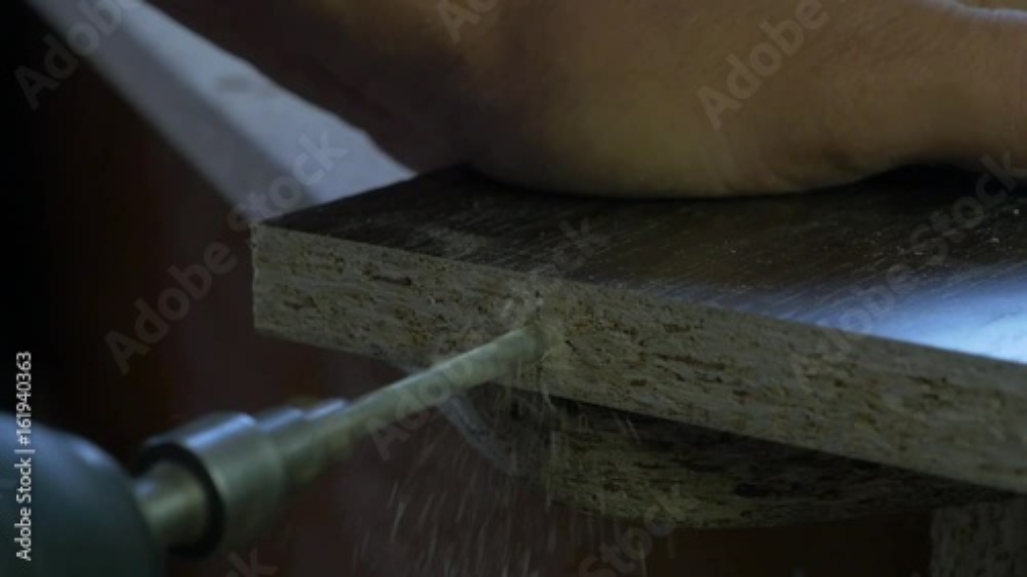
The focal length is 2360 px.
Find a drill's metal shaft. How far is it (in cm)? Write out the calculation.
Location: (288, 448)
Edges: (144, 514), (543, 337)
Size in pixels = sqrt((543 - 144)^2 + (514 - 337)^2) = 436 px
Physical size ≈ 6.0 cm
Depth = focal length * physical size / size in pixels = 2360 * 6.0 / 436 = 32.5 cm
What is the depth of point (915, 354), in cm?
39.4
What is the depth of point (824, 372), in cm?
40.5
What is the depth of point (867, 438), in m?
0.401
